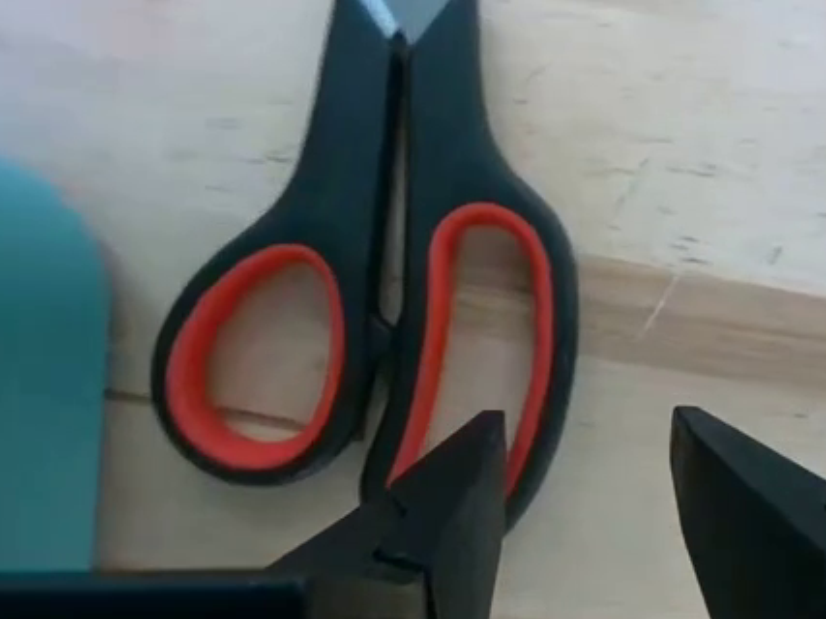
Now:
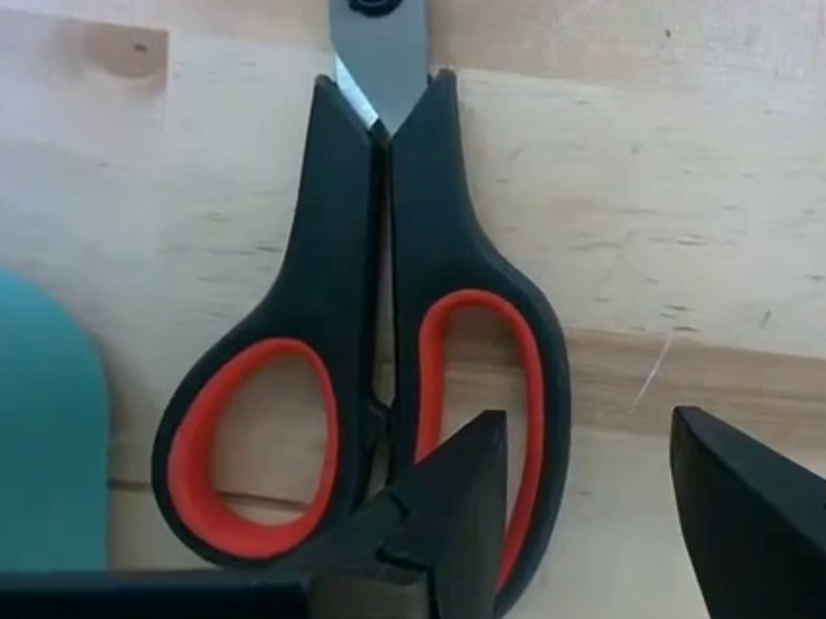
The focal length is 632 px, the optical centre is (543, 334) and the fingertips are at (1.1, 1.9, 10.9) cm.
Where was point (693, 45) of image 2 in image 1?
out of view
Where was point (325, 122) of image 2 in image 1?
[345, 32]
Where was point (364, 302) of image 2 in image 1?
[375, 218]
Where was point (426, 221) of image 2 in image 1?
[441, 139]
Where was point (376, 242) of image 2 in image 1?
[390, 158]
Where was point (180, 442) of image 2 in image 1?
[179, 353]
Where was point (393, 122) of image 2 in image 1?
[412, 36]
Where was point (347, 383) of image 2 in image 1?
[353, 301]
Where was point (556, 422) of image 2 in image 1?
[562, 356]
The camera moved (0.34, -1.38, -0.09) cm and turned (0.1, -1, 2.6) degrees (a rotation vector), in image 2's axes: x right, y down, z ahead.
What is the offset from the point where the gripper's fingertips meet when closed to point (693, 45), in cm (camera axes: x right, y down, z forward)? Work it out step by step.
Same point in image 1: out of view, so can't triangulate
Depth ≈ 11.1 cm
Right of the camera = (x - centre x) * depth / focal length = (693 - 543) * 11.1 / 632 = 2.6 cm
Down from the camera = (y - centre y) * depth / focal length = (45 - 334) * 11.1 / 632 = -5.1 cm
From the fingertips = (right, down, depth) - fingertips = (2.6, -5.1, 11.1) - (1.1, 1.9, 10.9) = (1.5, -7.0, 0.2) cm
If I closed now, would that point be between the fingertips? no
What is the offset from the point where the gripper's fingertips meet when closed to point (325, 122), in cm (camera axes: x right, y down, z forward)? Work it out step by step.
Same point in image 1: (345, 32)
Lens distortion: small
Corrected for the turn = (345, 32) rotated by (-0.1, 1, -2.6) degrees = (344, 44)
Shift in y = 44 - 122 = -78 px
Pixels from centre = 44 - 334 = -290 px
Depth = (focal length * move down - pixels from centre * move ahead) / shift = (632 * (-1.38) - (-290) * (-0.09)) / (-78) = (-872.16 - 26.1) / (-78) = -898.26 / (-78) = 11.5 cm
Right of the camera = (x - centre x) * depth / focal length = (325 - 543) * 11.5 / 632 = -4.0 cm
Down from the camera = (y - centre y) * depth / focal length = (122 - 334) * 11.5 / 632 = -3.9 cm
From the fingertips = (right, down, depth) - fingertips = (-4.0, -3.9, 11.5) - (1.1, 1.9, 10.9) = (-5.1, -5.8, 0.6) cm
If I closed now, would that point be between the fingertips? no
